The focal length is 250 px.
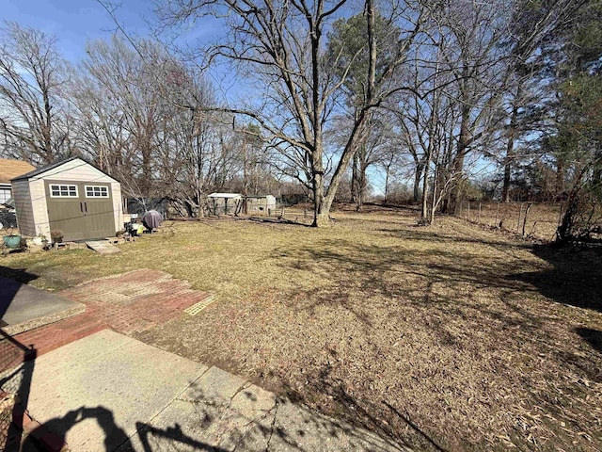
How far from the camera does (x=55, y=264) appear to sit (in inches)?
230

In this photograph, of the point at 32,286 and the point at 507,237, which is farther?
the point at 507,237

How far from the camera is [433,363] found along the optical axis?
2385mm

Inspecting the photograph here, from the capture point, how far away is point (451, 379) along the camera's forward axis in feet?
7.08

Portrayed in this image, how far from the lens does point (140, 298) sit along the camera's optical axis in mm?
3855

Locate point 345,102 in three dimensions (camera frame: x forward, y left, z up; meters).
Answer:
(19.12, -3.49, 9.65)

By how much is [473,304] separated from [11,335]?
5772 millimetres

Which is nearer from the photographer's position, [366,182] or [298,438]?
[298,438]

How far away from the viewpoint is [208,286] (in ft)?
14.4

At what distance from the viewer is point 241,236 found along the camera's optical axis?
32.4ft

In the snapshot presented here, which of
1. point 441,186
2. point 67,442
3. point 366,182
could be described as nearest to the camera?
point 67,442

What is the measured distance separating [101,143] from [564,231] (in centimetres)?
2338

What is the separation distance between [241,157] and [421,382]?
20556mm

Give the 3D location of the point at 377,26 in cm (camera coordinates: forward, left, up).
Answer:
(1088, -340, 883)

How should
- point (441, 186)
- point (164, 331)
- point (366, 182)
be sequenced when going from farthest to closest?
point (366, 182) > point (441, 186) > point (164, 331)

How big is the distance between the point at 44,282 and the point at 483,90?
1205cm

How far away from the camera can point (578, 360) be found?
2.43 m

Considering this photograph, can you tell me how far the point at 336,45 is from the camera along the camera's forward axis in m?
16.0

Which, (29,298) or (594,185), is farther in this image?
(594,185)

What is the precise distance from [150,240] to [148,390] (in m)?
8.23

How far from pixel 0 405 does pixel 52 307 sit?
2.36 m

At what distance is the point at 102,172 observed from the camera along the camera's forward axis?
9.27m

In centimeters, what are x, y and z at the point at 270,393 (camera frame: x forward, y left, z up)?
(201, 25, -137)
